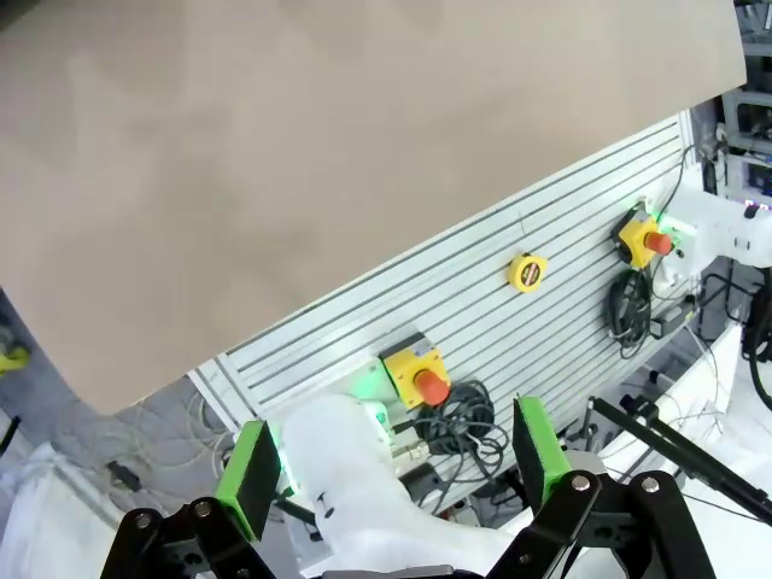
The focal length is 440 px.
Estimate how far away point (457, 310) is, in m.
0.665
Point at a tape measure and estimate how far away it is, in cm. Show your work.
Pixel: (526, 268)
Edge pixels: (518, 289), (533, 256)
Span in the image = sqrt((533 - 518)**2 + (289 - 256)**2) = 36 px
Actual span ~ 5.7 cm
Depth = focal length * actual span / span in the image = 440 * 5.7 / 36 = 69.7 cm
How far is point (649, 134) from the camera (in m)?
0.705
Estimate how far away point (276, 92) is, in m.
0.339
